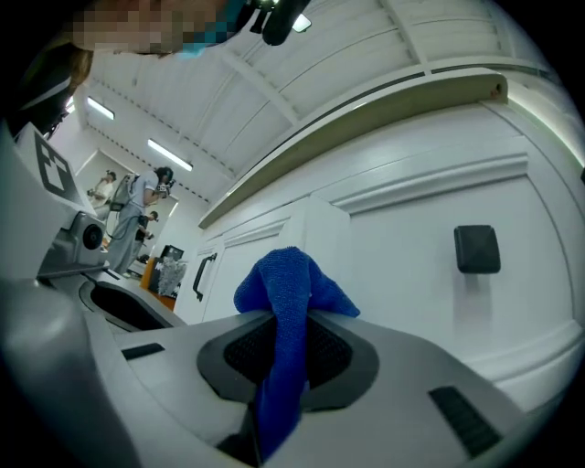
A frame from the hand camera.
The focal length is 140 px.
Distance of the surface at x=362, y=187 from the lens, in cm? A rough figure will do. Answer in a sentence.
Seen from the camera, the surface at x=362, y=187 lies at a depth of 13 centimeters.
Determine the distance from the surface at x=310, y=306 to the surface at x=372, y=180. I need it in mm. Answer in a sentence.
Taking depth into account, the surface at x=310, y=306 and the surface at x=372, y=180 are 133 millimeters apart.
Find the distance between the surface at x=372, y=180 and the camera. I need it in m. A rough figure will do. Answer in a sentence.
Seen from the camera, the surface at x=372, y=180 lies at a depth of 0.12 meters.
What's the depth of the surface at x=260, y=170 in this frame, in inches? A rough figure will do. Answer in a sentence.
Relative to the camera, the surface at x=260, y=170 sits at a depth of 11 inches.
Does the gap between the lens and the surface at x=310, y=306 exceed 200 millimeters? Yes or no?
No
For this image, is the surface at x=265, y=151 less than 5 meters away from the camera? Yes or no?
Yes
